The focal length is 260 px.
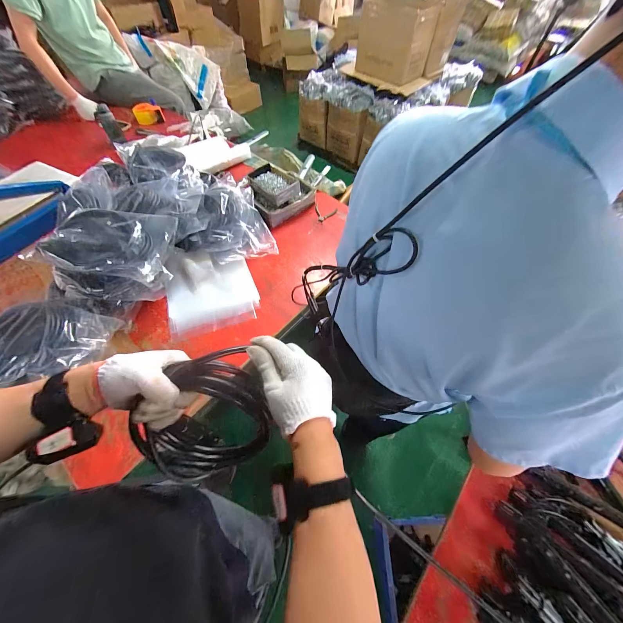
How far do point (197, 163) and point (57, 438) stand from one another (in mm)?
1243

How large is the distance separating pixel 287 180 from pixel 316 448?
1031 mm

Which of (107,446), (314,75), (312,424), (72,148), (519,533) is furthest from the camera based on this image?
(314,75)

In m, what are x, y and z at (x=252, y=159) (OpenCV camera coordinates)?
(-0.278, -0.721, 1.243)

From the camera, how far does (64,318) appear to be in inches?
27.49

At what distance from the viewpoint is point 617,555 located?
509 millimetres

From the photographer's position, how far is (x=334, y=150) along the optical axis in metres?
2.43

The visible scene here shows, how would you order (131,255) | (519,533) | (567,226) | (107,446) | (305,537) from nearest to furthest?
(567,226), (305,537), (519,533), (107,446), (131,255)

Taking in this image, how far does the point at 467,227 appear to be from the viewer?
0.25 m

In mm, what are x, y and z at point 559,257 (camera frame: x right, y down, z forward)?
(200, -44, 211)

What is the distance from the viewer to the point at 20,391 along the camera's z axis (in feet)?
1.07

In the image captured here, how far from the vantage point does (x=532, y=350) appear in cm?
22.8

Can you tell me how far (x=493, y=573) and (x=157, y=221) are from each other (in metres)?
1.20

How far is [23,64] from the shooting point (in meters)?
1.25

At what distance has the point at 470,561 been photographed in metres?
0.55

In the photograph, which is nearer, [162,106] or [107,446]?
[107,446]

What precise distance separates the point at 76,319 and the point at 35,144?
1465 millimetres

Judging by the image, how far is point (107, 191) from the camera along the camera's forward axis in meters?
0.87

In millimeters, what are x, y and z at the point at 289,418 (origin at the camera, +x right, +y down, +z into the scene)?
(-26, 131, 318)

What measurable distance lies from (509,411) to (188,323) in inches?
33.41

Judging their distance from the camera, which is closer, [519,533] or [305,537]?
[305,537]

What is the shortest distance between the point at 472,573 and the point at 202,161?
5.375 feet

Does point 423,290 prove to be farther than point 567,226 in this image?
Yes
